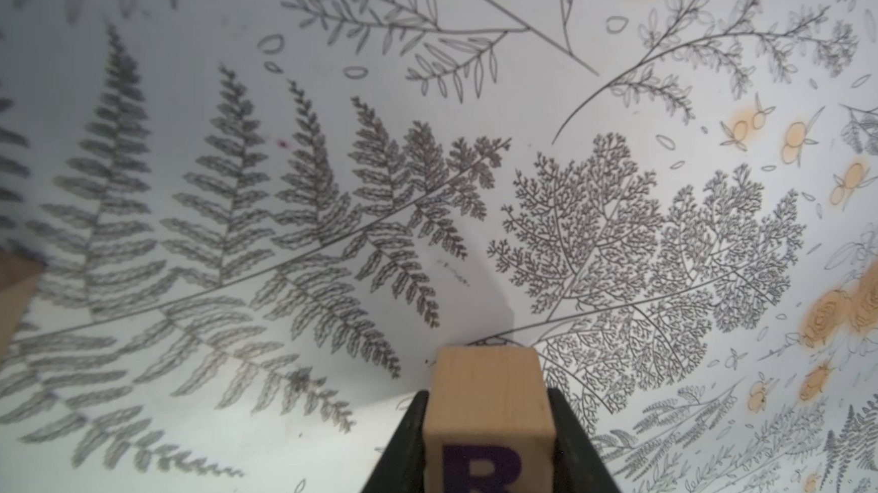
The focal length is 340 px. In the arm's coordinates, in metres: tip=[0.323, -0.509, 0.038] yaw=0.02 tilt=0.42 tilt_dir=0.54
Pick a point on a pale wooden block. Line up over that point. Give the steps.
Pale wooden block: pixel (486, 381)
Going straight down, the gripper lands at: (483, 403)
Gap right in the picture ≈ -0.002 m
Gap up in the picture ≈ 0.012 m
Picture right, in the arm's axes = (cos(yaw), sin(yaw)) = (cos(0.02), sin(0.02)) = (1.000, 0.020)
Picture up, in the arm's axes = (-sin(yaw), cos(yaw)) = (-0.020, 1.000)
Move = gap right × picture right + gap up × picture up = -0.002 × (1.000, 0.020) + 0.012 × (-0.020, 1.000) = (-0.002, 0.012) m
Goal = tip + move = (0.323, -0.509) + (-0.002, 0.012) = (0.321, -0.497) m
Distance to move = √((-0.002)² + 0.012²) = 0.012 m
Lined up to begin with (within 0.02 m)? 0.012 < 0.02, so yes
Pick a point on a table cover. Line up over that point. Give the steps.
Table cover: pixel (362, 121)
Going straight down, the gripper lands at: (483, 403)
Gap right in the picture ≈ -0.026 m
Gap up in the picture ≈ 0.072 m
Picture right, in the arm's axes = (cos(yaw), sin(yaw)) = (cos(0.02), sin(0.02)) = (1.000, 0.020)
Picture up, in the arm's axes = (-sin(yaw), cos(yaw)) = (-0.020, 1.000)
Move = gap right × picture right + gap up × picture up = -0.026 × (1.000, 0.020) + 0.072 × (-0.020, 1.000) = (-0.027, 0.071) m
Goal = tip + move = (0.323, -0.509) + (-0.027, 0.071) = (0.296, -0.438) m
Distance to move = √((-0.027)² + 0.071²) = 0.076 m
Lined up to begin with (within 0.02 m)? 0.076 ≥ 0.02, so no
